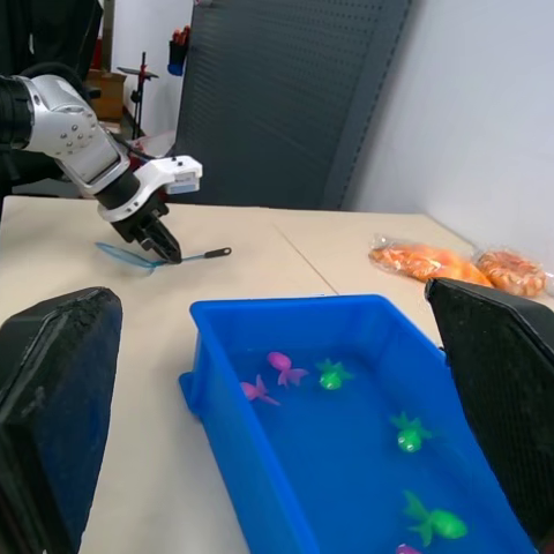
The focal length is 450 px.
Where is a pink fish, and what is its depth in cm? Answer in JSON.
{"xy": [279, 360], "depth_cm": 40.0}
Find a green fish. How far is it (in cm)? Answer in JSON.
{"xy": [410, 438], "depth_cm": 35.7}
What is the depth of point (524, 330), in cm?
6.7
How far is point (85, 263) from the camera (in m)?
0.508
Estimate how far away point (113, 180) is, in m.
0.466
